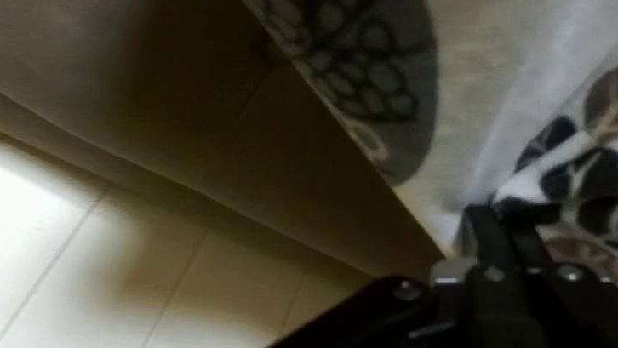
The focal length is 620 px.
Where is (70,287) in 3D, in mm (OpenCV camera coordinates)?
(-166, 79, 463)

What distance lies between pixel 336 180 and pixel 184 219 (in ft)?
0.52

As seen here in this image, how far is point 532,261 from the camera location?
0.433 ft

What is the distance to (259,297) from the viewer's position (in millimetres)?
491

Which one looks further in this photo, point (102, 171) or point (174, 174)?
point (102, 171)

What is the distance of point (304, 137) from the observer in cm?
39.8

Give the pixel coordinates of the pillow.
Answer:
(604,31)

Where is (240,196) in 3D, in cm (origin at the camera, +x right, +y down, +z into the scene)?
(-4.3, 1.5, 41.0)

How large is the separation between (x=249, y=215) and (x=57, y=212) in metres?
0.16

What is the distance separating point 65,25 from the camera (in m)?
0.37

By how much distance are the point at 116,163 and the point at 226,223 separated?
94 mm

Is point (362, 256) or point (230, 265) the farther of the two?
point (230, 265)

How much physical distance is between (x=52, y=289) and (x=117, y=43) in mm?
189

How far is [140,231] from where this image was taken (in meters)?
0.49

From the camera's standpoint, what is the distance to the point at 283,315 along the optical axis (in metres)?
0.49

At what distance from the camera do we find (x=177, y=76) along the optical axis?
38.3 centimetres

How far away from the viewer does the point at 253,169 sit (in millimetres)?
400
